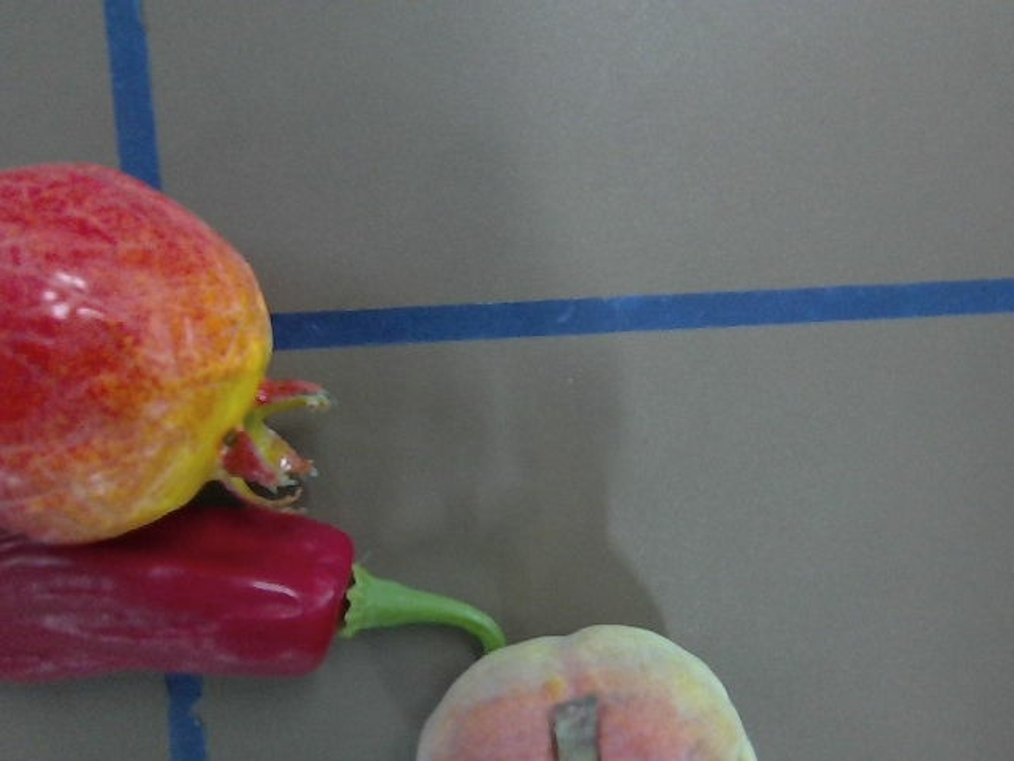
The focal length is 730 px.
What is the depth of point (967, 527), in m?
0.22
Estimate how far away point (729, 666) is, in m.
0.21
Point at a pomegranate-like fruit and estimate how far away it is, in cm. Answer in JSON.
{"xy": [138, 397], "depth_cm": 13.1}
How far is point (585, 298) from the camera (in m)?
0.20
